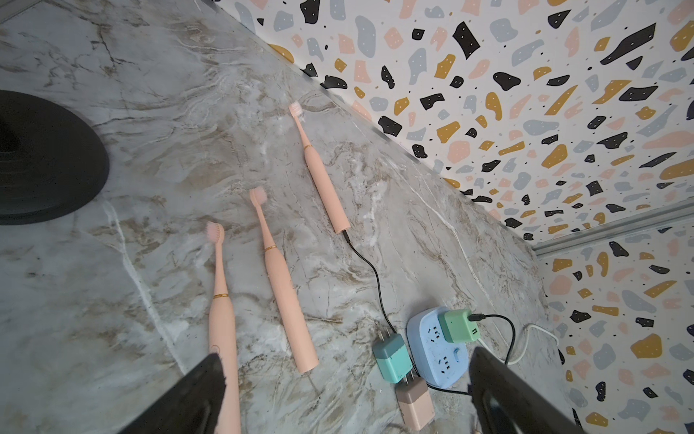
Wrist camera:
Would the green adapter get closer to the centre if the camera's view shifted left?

no

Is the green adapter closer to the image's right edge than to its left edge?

yes

